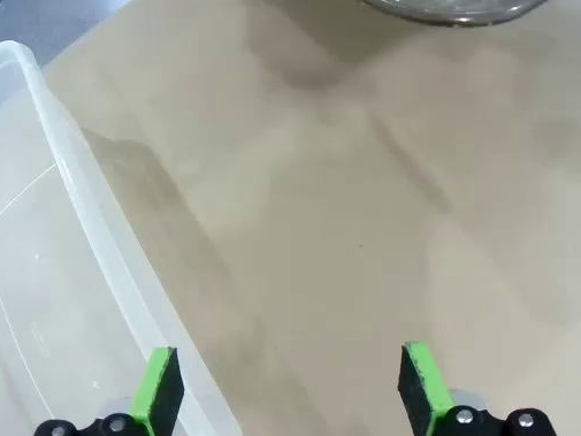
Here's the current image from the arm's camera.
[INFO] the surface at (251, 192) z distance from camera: 10.8 inches.
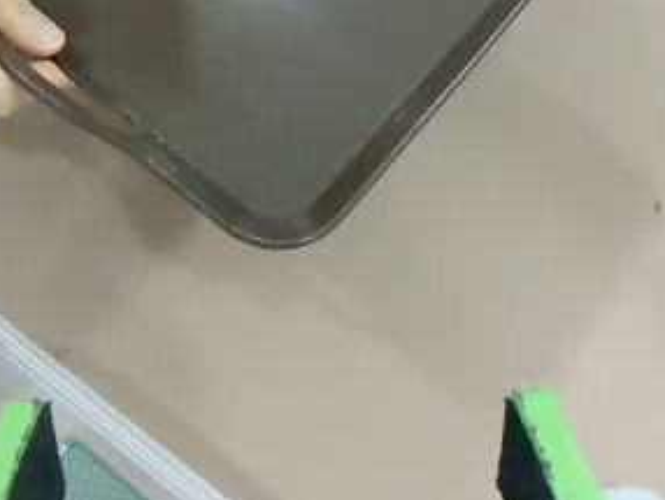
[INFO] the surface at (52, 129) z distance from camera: 21.1 inches.
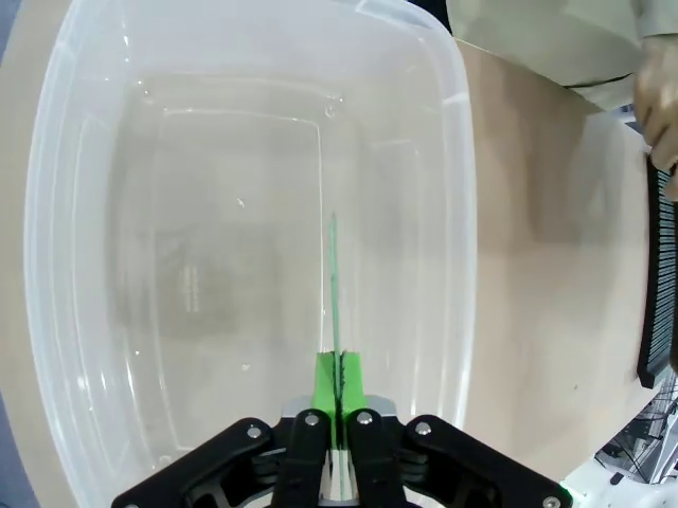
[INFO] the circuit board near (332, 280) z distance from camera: 10.4 inches.
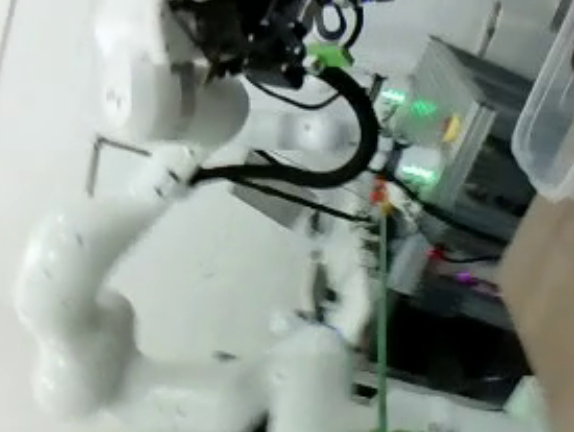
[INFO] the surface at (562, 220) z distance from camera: 35.6 inches.
